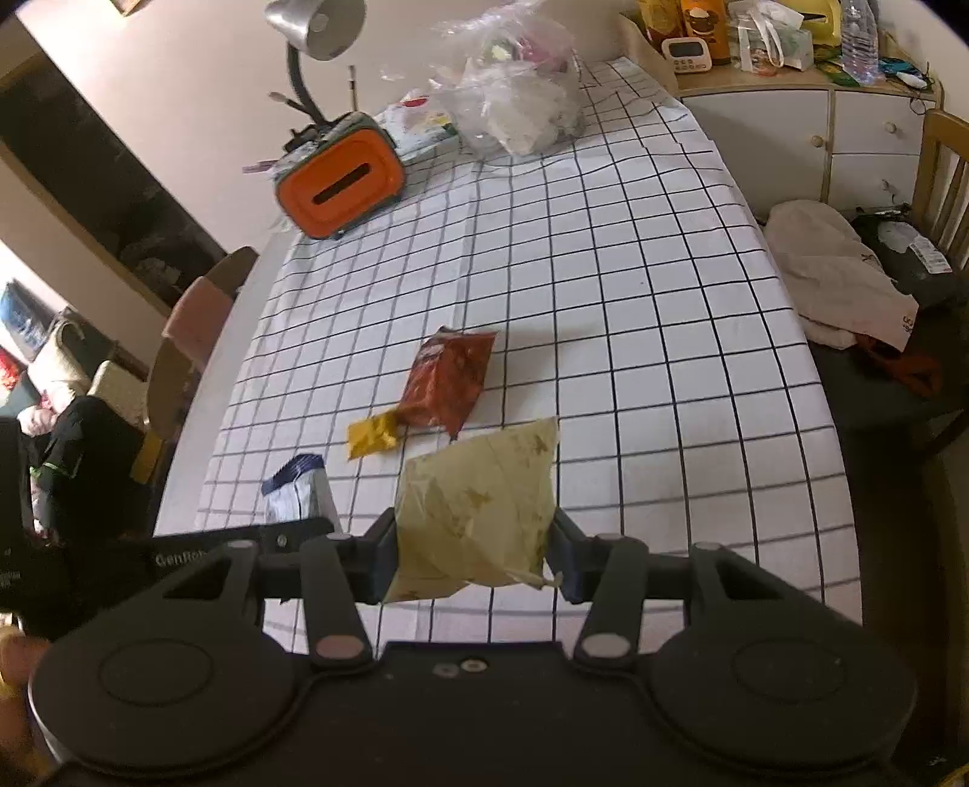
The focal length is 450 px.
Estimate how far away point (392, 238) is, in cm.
59.3
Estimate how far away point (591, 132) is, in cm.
55.2
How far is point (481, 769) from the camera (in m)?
0.037
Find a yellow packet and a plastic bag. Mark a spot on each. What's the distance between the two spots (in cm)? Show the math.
Yellow packet: at (371, 435), depth: about 39.9 cm
Plastic bag: at (506, 69), depth: about 46.4 cm
Gap across the image: about 48.8 cm
Depth gap = 46.4 - 39.9 = 6.5 cm
Total distance = sqrt(gap across the image^2 + depth gap^2) = sqrt(48.8^2 + 6.5^2) = 49.2 cm
